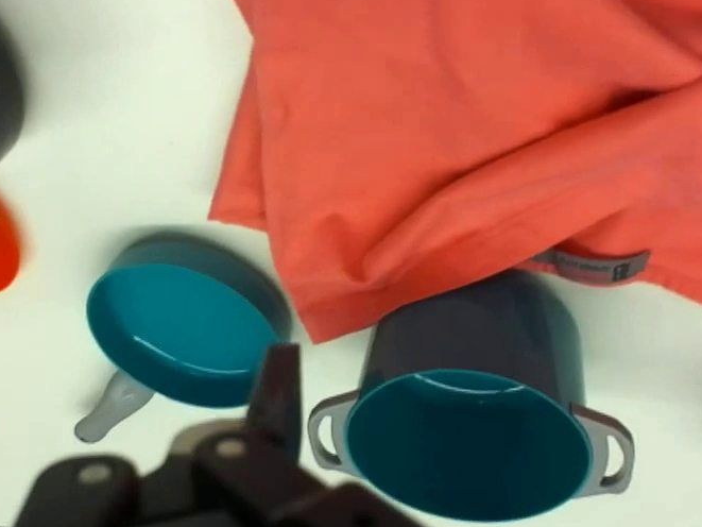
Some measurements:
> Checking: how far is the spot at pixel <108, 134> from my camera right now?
The camera is separated from the spot at pixel <108, 134> by 38.4 cm.
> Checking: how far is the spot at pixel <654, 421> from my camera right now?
The camera is separated from the spot at pixel <654, 421> by 44.9 cm.
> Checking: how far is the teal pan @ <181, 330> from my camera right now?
The camera is separated from the teal pan @ <181, 330> by 46.8 cm.
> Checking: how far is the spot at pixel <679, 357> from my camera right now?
The camera is separated from the spot at pixel <679, 357> by 41.3 cm.
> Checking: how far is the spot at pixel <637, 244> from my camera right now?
The camera is separated from the spot at pixel <637, 244> by 36.2 cm.
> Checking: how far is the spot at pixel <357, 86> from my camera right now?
The camera is separated from the spot at pixel <357, 86> by 30.1 cm.
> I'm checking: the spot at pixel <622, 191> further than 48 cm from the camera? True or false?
false
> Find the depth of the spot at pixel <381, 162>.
Seen from the camera, the spot at pixel <381, 162> lies at a depth of 34.6 cm.
